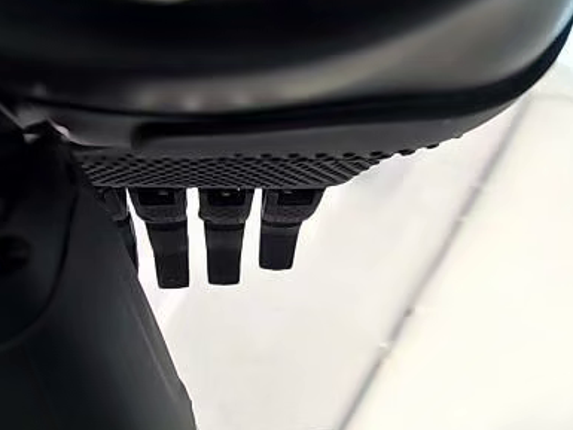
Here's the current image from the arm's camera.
Would you say pixel (369,256) is behind pixel (328,101), depth-wise, from the camera's view?

yes

Would you say pixel (383,252) is behind pixel (107,37), depth-wise, from the camera's view?

yes

Would you say pixel (374,380) is behind pixel (73,173), depth-wise, from the camera's view?

yes

How far from the camera would you say pixel (323,271) is? Reply in plain English.

57.5 centimeters or so.

how far is it pixel (323,271) to pixel (328,101)
Reply in plain English.

Best guess: 52.0 centimeters.

